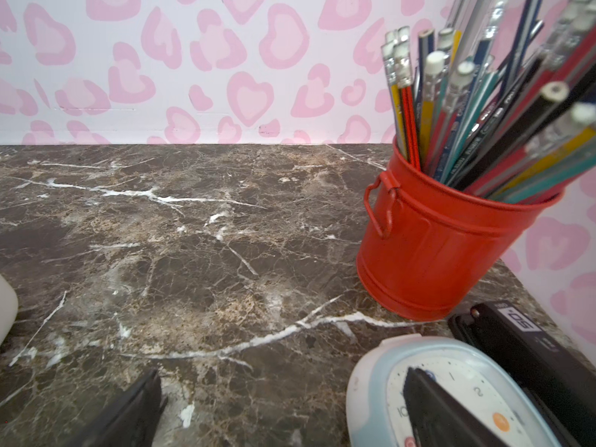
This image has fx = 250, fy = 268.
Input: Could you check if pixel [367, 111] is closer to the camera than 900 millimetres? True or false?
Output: true
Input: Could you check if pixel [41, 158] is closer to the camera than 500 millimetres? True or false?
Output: true
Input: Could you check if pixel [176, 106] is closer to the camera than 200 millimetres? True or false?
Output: false
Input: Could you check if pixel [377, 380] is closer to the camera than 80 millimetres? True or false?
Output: false
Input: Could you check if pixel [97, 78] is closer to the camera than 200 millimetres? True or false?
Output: false
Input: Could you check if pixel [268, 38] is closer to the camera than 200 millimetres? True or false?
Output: false
